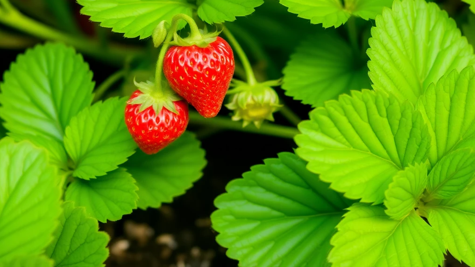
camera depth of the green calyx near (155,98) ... 31.5 centimetres.
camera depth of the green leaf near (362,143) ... 29.8 centimetres.
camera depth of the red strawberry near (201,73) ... 29.9 centimetres.
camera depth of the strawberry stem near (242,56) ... 34.9 centimetres.
